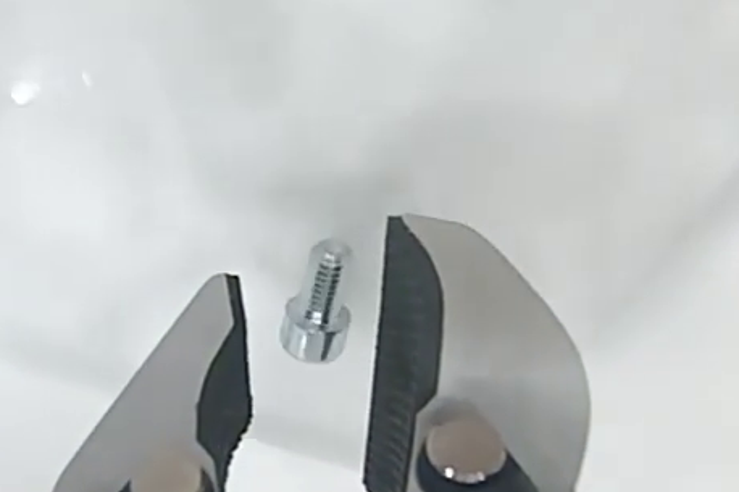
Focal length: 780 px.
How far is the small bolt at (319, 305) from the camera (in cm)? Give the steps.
True span ≈ 2.4 cm
Endpoints: (308, 361), (332, 241)
Span in pixels = √((332 − 308)² + (361 − 241)²) = 122 px
Depth = focal length × true span / span in pixels = 780 × 2.4 / 122 = 15.3 cm
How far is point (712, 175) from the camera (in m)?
0.136
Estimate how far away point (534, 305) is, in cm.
10.3
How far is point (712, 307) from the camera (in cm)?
15.3
